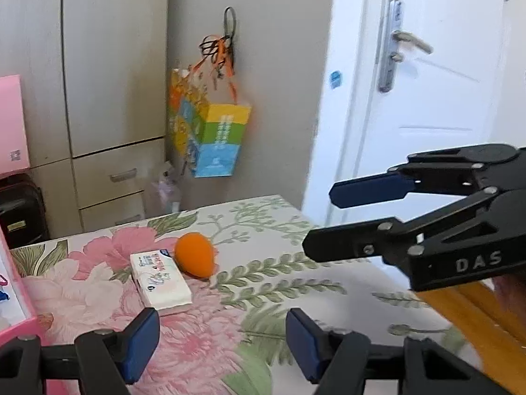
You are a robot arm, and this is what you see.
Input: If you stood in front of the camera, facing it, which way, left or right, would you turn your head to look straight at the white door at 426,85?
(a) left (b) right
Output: a
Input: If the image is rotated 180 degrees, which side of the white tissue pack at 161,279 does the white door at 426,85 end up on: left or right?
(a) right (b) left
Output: b
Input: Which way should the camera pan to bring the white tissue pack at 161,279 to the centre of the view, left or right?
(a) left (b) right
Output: a
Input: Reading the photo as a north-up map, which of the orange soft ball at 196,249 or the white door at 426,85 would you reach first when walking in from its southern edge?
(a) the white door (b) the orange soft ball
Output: b
